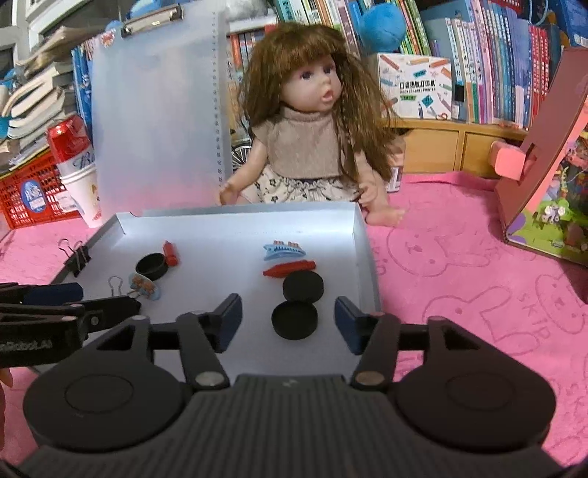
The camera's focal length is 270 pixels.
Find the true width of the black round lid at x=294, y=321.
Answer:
3.4 cm
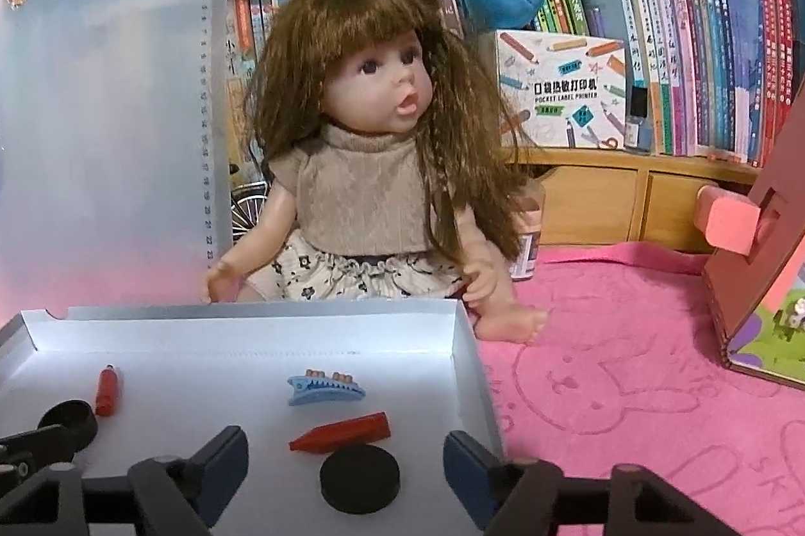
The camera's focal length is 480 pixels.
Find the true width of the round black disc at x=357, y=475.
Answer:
3.3 cm
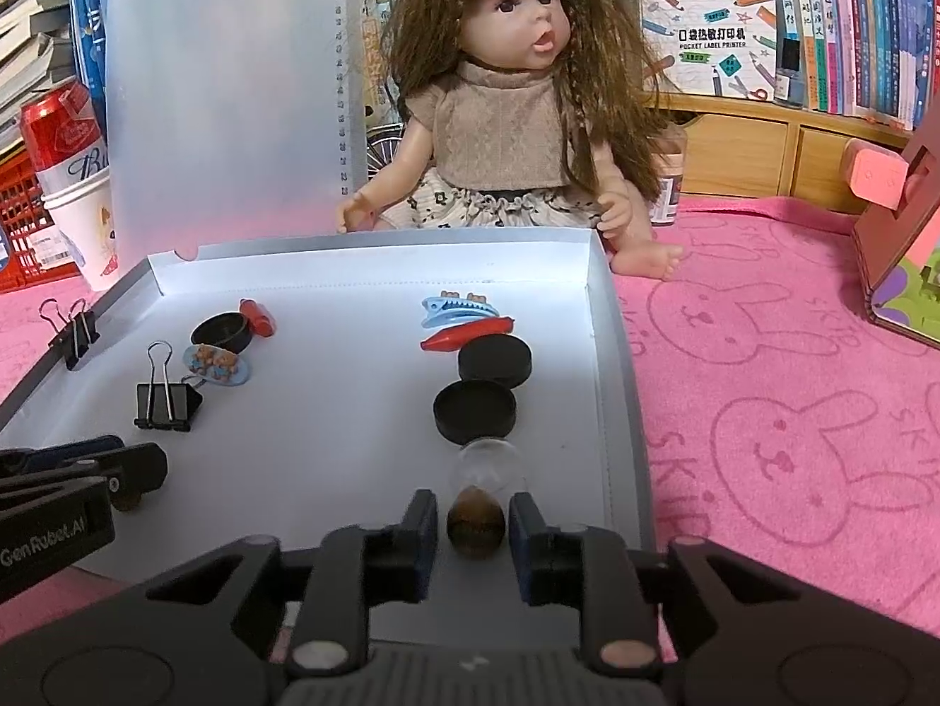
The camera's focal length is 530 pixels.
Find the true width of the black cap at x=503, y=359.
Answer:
3.4 cm
